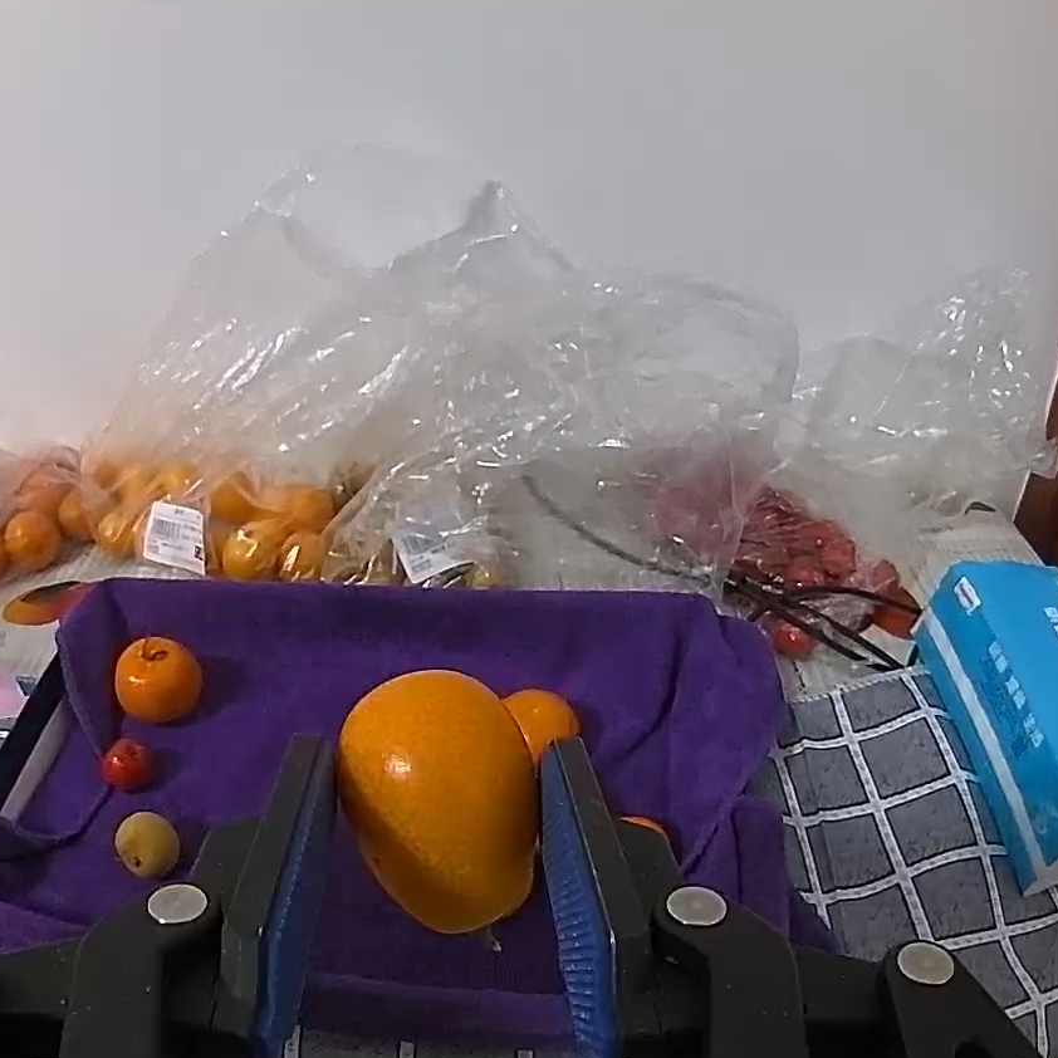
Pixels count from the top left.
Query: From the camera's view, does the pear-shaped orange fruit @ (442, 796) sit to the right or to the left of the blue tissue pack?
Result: left
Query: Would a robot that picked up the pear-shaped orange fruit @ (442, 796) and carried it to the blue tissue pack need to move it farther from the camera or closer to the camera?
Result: farther
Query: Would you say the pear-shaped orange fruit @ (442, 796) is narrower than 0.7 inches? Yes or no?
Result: no
